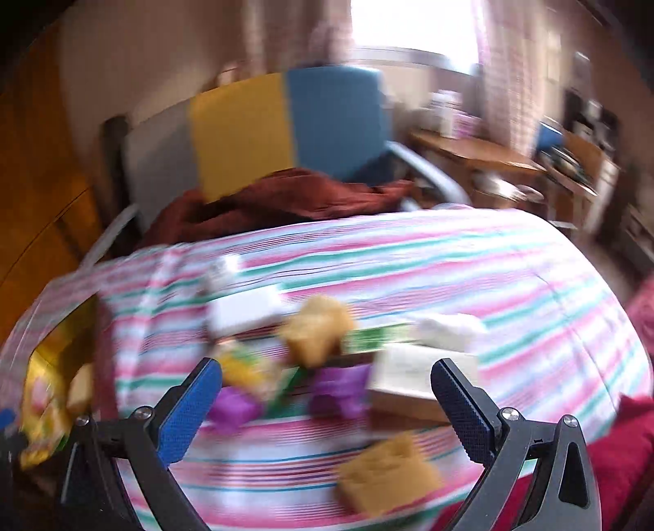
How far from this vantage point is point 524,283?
1.045 ft

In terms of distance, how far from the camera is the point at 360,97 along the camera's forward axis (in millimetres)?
756

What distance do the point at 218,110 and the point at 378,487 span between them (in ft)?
3.606

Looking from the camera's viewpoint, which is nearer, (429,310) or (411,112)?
(429,310)

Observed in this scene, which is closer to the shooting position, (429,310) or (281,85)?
(429,310)

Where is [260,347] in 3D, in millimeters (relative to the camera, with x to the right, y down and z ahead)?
(-78, 73, 290)

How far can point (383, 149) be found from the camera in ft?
2.854

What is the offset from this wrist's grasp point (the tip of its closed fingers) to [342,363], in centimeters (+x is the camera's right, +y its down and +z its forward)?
(1.6, 4.4, 12.4)

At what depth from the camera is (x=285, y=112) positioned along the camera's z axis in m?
0.757

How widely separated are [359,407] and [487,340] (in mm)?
187

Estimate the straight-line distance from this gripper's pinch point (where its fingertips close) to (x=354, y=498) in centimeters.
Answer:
13.2

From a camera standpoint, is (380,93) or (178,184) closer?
(380,93)

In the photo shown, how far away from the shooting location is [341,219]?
47.9cm

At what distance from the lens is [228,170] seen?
842 mm

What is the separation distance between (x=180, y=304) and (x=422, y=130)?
128.7 cm

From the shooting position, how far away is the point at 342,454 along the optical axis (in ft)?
0.636

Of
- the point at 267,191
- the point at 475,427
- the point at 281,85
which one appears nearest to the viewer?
the point at 475,427

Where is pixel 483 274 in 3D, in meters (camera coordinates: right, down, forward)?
(0.249, -0.019, 0.343)

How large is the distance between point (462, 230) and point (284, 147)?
27.75 inches

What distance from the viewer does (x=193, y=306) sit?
344mm

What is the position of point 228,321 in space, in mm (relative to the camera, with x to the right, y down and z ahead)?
(-120, 44, 293)

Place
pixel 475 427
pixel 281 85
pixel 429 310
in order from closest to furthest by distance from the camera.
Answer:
pixel 475 427 < pixel 429 310 < pixel 281 85

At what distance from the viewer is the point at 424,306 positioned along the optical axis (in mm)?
313

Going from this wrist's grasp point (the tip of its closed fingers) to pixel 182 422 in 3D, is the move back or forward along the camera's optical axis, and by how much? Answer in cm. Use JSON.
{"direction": "back", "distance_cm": 5.9}

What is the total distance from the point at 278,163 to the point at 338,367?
83.5 cm

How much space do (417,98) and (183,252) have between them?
4.271 ft

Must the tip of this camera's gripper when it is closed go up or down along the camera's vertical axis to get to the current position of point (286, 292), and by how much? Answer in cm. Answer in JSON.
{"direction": "up", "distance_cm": 2.8}
